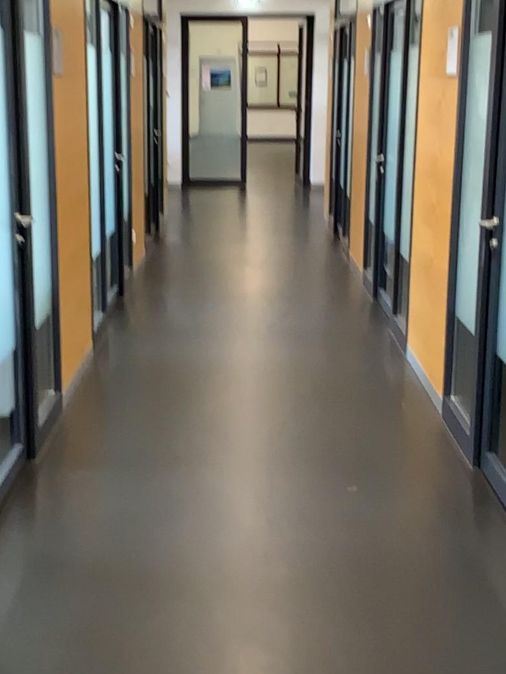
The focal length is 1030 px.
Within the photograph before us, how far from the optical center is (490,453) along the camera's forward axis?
439 centimetres

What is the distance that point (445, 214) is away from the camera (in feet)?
15.9

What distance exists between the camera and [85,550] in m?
3.48

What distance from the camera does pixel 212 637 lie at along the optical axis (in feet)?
9.74

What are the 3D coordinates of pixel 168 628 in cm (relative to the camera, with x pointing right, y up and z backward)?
(-24, -83, -301)

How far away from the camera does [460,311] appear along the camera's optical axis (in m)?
4.67

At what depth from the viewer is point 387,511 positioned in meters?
3.83

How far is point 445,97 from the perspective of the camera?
186 inches

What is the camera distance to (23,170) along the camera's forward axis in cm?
411

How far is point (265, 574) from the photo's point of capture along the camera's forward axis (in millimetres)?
3340
